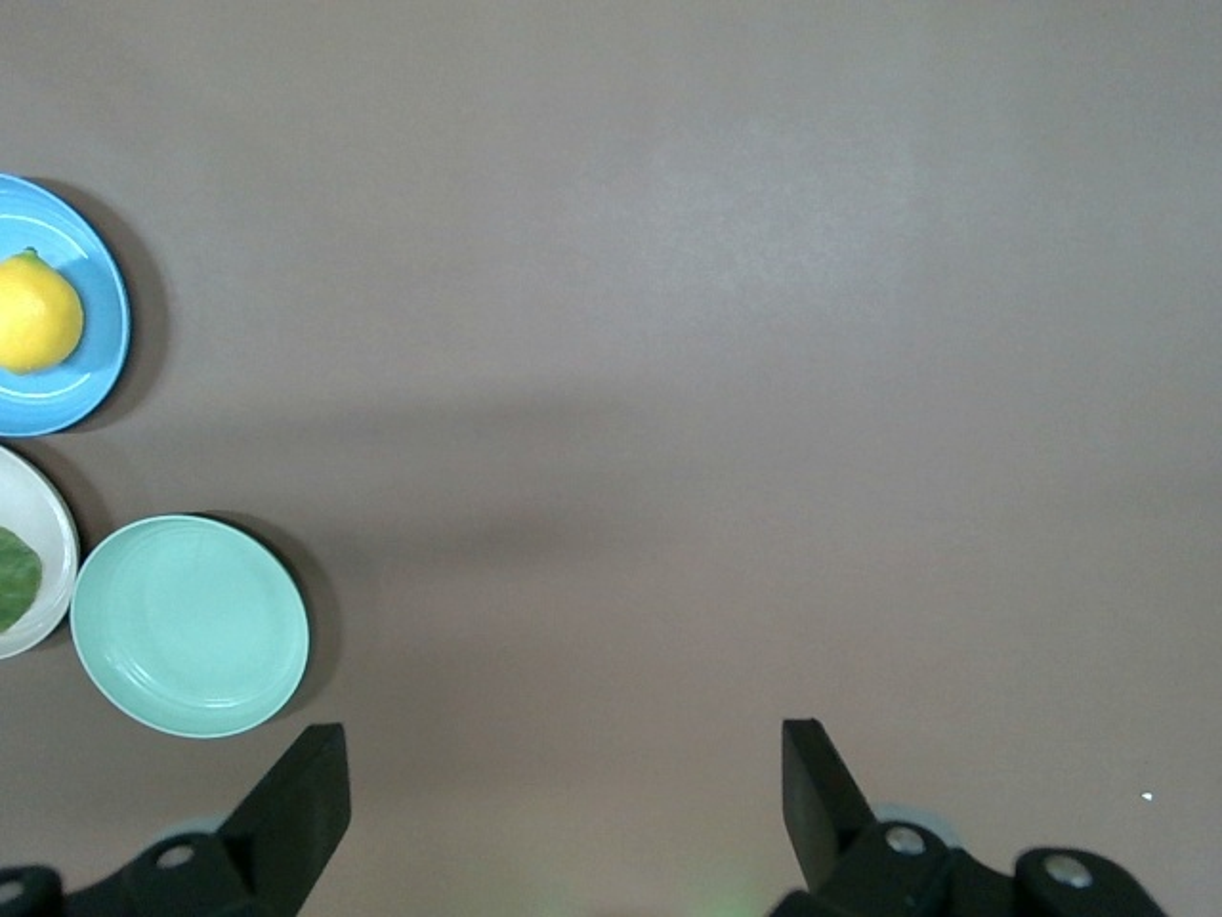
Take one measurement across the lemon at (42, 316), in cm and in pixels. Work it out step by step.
Real size: about 8.0 cm
Opposite edges: (42, 260), (42, 369)
Size in pixels = 369 - 260 = 109 px
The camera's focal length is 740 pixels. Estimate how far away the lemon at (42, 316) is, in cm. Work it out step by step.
Distance from the camera = focal length * real size / size in pixels = 740 * 8.0 / 109 = 54.3 cm
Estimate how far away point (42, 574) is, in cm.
62.3
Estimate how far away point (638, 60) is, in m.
0.529
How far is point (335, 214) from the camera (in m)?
0.559
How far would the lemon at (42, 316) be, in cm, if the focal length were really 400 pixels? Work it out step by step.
Distance from the camera = focal length * real size / size in pixels = 400 * 8.0 / 109 = 29.4 cm
